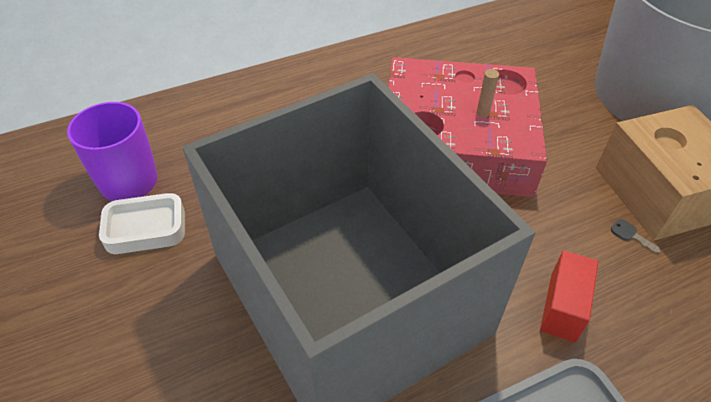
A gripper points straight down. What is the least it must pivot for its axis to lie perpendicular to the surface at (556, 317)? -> 90°.
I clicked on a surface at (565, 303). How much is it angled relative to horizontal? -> 0°.
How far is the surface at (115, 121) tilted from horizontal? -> 89°.
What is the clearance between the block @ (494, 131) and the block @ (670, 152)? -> 6.8 cm.
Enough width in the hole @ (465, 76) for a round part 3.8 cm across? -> Nope.
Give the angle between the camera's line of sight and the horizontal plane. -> 50°.
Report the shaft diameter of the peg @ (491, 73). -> 1.4 cm.
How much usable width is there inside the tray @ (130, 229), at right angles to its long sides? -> 4.1 cm.
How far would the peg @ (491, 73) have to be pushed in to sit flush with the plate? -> 5.0 cm.
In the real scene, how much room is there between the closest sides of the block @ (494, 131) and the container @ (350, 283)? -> 0.9 cm.
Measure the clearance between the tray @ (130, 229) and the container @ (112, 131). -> 0.9 cm.
